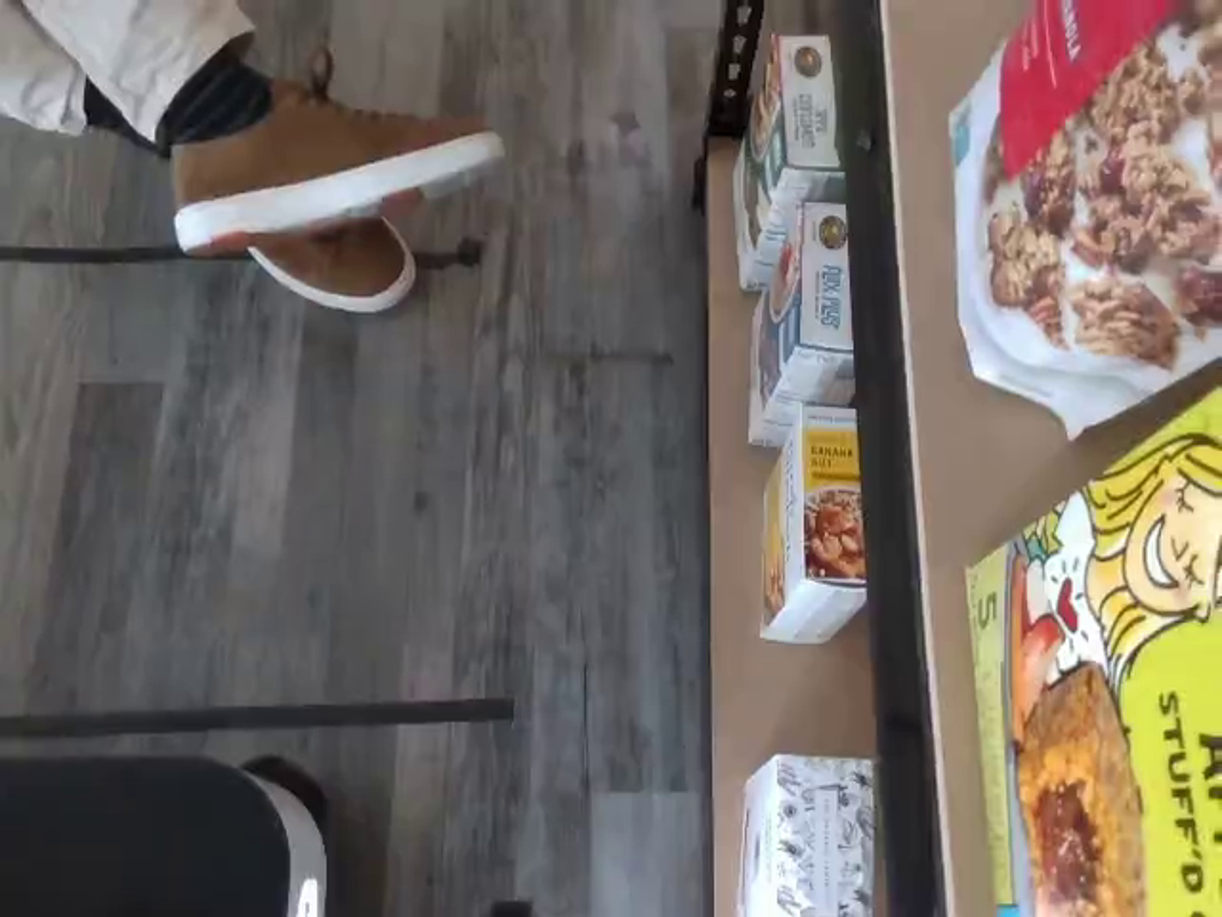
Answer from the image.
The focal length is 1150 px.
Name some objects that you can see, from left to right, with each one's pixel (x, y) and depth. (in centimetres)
- brown shoe: [314, 161], 104.6 cm
- brown shoe: [361, 266], 114.3 cm
- white patterned box: [808, 847], 75.5 cm
- yellow food box: [814, 547], 80.8 cm
- granola bag: [1089, 146], 28.8 cm
- yellow food box: [1096, 631], 24.8 cm

